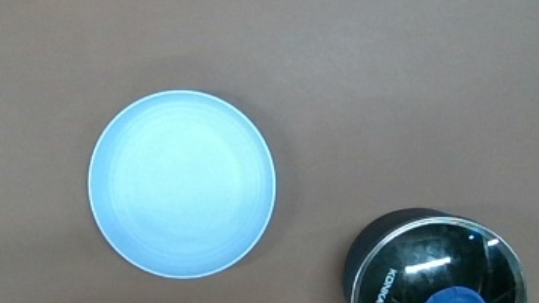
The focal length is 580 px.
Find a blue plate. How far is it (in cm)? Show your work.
Position in the image: (182, 168)
Edge pixels: (182, 91), (182, 278)
Size in the image = 278 - 91 = 187 px
Physical size ≈ 20.0 cm
Distance from the camera = focal length · physical size / size in the image = 580 · 20.0 / 187 = 62.0 cm
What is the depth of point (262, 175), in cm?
62.5
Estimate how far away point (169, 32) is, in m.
0.62
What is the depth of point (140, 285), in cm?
65.6
